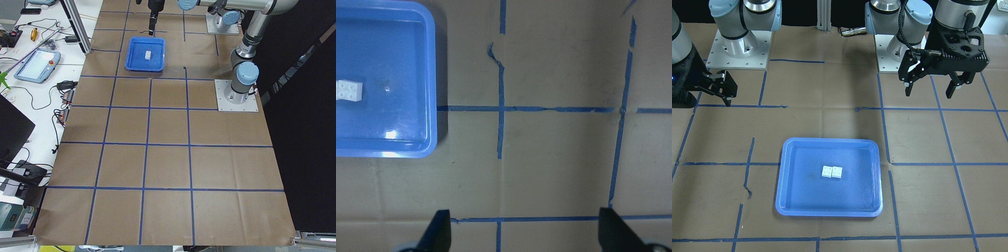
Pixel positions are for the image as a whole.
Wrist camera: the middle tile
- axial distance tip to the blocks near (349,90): 10.8 in
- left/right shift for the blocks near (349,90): 11.2 in left
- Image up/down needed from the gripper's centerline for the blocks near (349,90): up
